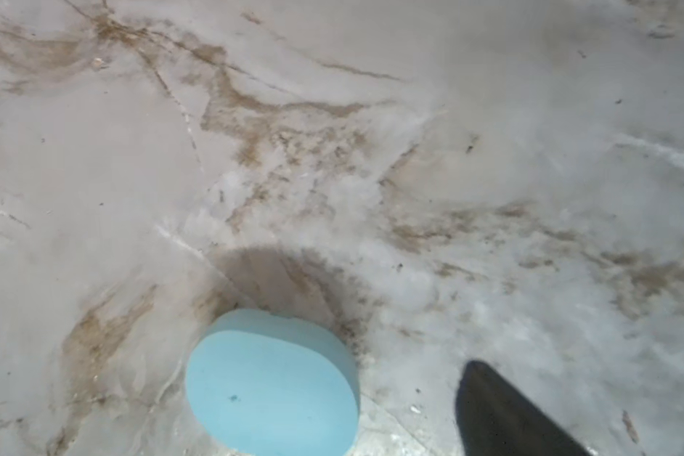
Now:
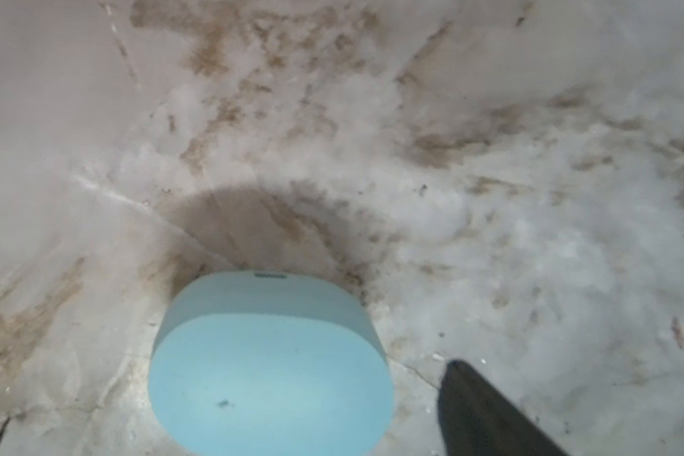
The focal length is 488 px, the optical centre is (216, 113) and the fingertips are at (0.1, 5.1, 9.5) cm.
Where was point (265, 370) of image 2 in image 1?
[266, 379]
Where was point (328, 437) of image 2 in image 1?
[314, 448]
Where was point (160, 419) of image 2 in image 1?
[196, 420]
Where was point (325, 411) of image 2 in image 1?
[312, 427]
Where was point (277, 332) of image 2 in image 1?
[276, 352]
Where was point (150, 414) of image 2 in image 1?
[191, 416]
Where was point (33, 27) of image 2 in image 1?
[140, 125]
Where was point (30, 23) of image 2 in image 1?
[138, 123]
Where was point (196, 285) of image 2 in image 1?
[227, 315]
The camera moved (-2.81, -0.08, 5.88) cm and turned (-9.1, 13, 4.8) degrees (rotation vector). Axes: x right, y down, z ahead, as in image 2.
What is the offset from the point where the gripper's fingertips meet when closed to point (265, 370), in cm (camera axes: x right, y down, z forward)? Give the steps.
Match in image 1: (266, 379)
Lens distortion: small
Corrected for the turn = (266, 379) rotated by (9.1, -13, -4.8) degrees = (173, 285)
Shift in x = 173 - 265 = -92 px
Pixels from centre = 173 - 216 = -43 px
Depth = (focal length * move right - pixels from centre * move ahead) / shift = (488 * (-2.81) - (-43) * 5.88) / (-92) = (-1371.28 - (-252.84)) / (-92) = -1118.44 / (-92) = 12.2 cm
Right of the camera ~ 1.2 cm
Down from the camera ~ 6.0 cm
From the fingertips = (right, down, depth) - fingertips = (1.2, 6.0, 12.2) - (0.1, 5.1, 9.5) = (1.1, 0.9, 2.7) cm
Between the fingers? no
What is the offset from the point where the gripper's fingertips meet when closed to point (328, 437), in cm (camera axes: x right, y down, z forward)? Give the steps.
Match in image 1: (314, 448)
Lens distortion: small
Corrected for the turn = (314, 448) rotated by (9.1, -13, -4.8) degrees = (220, 334)
Shift in x = 220 - 328 = -108 px
Pixels from centre = 220 - 216 = 4 px
Depth = (focal length * move right - pixels from centre * move ahead) / shift = (488 * (-2.81) - 4 * 5.88) / (-108) = (-1371.28 - 23.52) / (-108) = -1394.8 / (-108) = 12.9 cm
Right of the camera ~ 3.0 cm
Down from the camera ~ 8.0 cm
From the fingertips = (right, down, depth) - fingertips = (3.0, 8.0, 12.9) - (0.1, 5.1, 9.5) = (2.9, 2.9, 3.4) cm
Between the fingers? no
